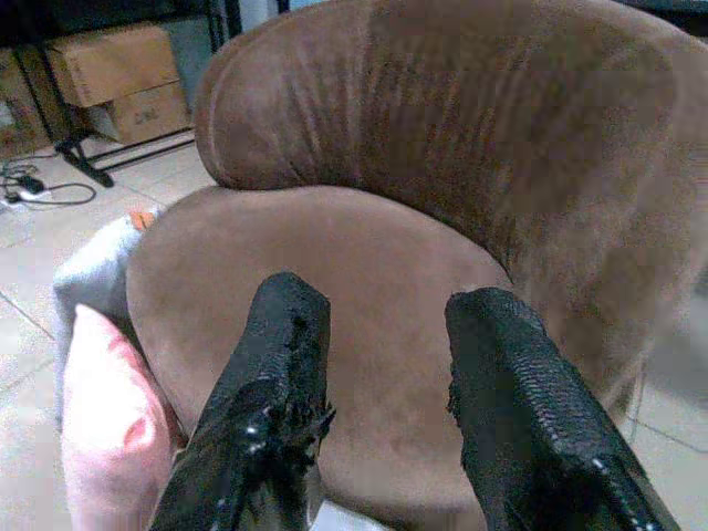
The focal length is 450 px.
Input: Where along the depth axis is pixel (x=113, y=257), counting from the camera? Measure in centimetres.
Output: 76.1 cm
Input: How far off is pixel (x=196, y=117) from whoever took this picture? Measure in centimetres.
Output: 84.1 cm
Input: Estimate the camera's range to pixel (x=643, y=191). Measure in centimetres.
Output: 43.1 cm
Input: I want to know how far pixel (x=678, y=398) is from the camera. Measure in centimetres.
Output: 96.8 cm
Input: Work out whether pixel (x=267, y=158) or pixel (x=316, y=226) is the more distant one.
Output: pixel (x=267, y=158)
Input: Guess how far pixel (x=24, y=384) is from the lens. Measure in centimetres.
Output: 97.6 cm
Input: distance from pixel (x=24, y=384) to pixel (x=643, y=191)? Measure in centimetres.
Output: 118.8 cm
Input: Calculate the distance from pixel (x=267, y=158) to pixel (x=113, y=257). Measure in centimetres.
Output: 32.4 cm
